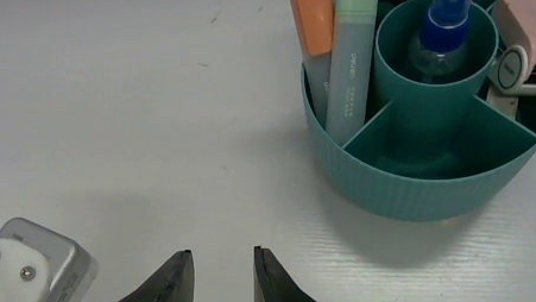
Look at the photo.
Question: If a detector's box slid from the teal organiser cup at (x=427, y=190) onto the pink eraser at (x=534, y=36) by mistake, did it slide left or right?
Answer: right

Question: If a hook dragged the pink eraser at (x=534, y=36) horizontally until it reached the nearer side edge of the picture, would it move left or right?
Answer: right

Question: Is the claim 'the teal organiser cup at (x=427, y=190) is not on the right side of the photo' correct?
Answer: no

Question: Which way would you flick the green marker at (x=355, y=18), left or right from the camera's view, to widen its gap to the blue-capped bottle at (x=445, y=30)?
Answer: left

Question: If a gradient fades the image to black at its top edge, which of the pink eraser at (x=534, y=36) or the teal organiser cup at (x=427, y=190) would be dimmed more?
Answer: the pink eraser

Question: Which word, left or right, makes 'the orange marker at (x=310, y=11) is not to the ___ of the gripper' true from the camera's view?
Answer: left

